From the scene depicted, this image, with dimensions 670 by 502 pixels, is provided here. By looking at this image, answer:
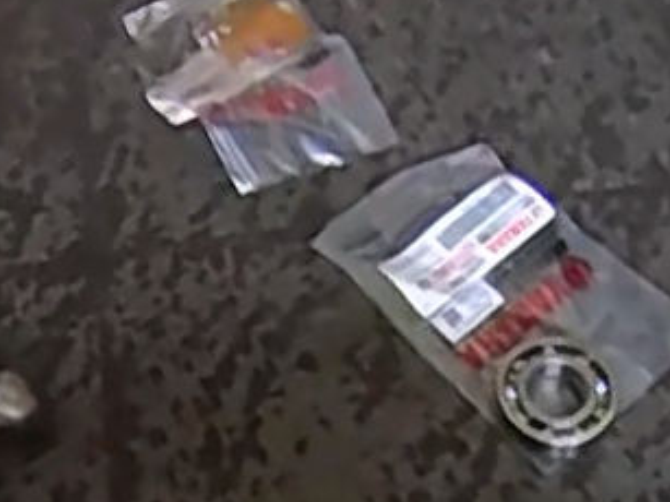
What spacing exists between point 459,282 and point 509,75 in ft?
0.420

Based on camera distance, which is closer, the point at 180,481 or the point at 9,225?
the point at 180,481

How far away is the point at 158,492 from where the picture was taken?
57.1 cm

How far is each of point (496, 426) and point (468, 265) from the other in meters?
0.078

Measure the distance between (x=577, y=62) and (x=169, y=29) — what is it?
20.6 centimetres

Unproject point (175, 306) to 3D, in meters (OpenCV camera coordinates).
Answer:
(-0.072, 0.025, 0.618)

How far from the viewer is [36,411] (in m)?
0.577

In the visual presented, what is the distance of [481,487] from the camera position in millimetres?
571

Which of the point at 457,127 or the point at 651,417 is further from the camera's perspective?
the point at 457,127

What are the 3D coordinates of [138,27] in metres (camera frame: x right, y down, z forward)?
(-0.102, -0.116, 0.701)

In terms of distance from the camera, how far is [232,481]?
57.4 centimetres

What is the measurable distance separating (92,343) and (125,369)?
2.1 centimetres

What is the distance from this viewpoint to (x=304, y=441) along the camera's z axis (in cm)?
58.3

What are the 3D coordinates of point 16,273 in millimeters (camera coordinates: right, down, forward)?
(-149, 11, 630)

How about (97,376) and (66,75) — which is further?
(66,75)

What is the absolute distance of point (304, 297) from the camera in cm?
62.2

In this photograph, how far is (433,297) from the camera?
2.014ft

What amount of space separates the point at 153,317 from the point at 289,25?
176 millimetres

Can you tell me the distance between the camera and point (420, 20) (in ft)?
2.332

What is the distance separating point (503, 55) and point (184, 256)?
0.195 m

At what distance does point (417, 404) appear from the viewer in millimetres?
592
